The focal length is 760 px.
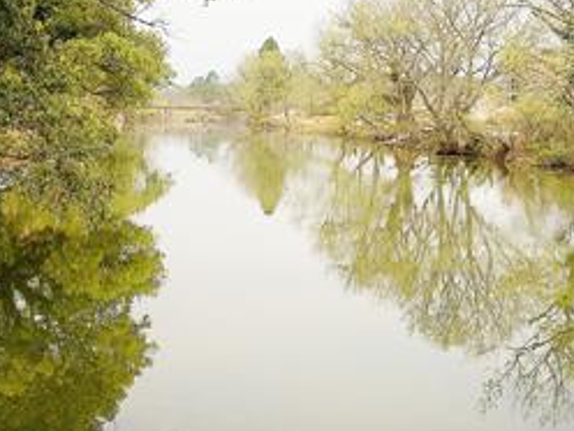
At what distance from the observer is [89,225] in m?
22.4

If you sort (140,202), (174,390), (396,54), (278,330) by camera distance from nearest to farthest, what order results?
1. (174,390)
2. (278,330)
3. (140,202)
4. (396,54)

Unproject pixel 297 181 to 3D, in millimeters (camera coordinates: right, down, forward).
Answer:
(570, -1860, 39981)

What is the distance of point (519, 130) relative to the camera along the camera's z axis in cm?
4755

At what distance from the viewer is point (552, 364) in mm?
12344

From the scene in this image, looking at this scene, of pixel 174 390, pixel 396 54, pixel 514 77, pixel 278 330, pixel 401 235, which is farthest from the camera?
pixel 396 54

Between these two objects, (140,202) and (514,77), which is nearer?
(140,202)

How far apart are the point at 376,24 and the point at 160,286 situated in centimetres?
4412

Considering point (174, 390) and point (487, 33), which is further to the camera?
point (487, 33)

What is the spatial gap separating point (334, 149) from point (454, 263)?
45.2 meters

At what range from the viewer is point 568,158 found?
139 feet

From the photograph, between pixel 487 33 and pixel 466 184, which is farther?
pixel 487 33

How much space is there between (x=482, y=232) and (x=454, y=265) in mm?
4617

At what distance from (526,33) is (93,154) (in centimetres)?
3758

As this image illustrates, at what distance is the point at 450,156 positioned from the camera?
53.5m

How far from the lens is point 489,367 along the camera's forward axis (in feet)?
40.7

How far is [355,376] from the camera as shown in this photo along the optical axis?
1199 cm

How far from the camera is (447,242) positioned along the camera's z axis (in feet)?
74.7

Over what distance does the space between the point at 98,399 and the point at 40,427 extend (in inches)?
41.9

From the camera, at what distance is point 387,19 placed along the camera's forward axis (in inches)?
2221

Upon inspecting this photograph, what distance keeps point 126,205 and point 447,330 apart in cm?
1711

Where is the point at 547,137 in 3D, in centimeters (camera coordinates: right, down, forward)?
(1540, -465, 4451)

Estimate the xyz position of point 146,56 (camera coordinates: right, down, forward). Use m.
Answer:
(-6.87, -7.86, 37.11)
